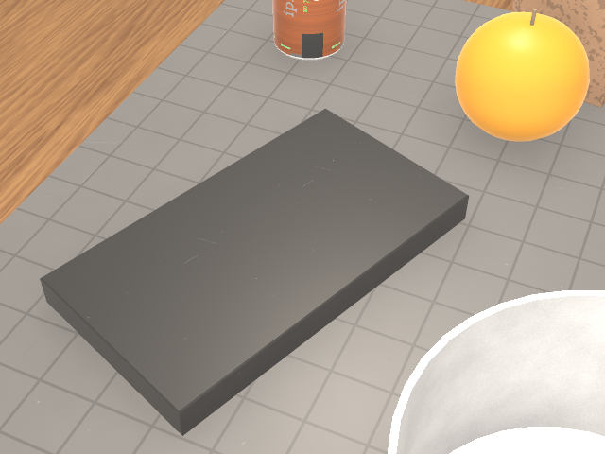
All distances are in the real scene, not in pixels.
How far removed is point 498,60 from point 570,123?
0.093 metres

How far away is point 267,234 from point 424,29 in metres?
0.269

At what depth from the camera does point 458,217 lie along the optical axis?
0.522 m

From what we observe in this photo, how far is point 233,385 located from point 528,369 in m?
0.140

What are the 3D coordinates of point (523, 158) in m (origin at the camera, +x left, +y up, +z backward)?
(-0.142, 0.044, -0.572)

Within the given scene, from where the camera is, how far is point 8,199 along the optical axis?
5.645 ft

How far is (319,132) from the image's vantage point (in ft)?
1.834

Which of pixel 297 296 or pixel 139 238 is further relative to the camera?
pixel 139 238

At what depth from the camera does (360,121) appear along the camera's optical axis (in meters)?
0.600

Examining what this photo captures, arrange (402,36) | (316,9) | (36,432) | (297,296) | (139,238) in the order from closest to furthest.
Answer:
1. (36,432)
2. (297,296)
3. (139,238)
4. (316,9)
5. (402,36)

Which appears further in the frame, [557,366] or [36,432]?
[36,432]

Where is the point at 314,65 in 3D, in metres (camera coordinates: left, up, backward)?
(-0.009, 0.117, -0.648)

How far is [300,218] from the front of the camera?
1.650 feet

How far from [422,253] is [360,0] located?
0.282m

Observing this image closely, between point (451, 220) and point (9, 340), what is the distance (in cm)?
25.3

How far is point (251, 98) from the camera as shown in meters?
0.619

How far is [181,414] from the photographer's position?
1.354 ft

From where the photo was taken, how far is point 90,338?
457 millimetres

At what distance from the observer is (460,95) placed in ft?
1.855

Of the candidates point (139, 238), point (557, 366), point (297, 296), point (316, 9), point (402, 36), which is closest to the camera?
point (557, 366)

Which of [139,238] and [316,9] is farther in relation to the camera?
[316,9]

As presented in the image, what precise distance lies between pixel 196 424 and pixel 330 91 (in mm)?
283

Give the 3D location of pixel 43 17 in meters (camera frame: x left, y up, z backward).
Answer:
(0.637, 0.516, -2.196)
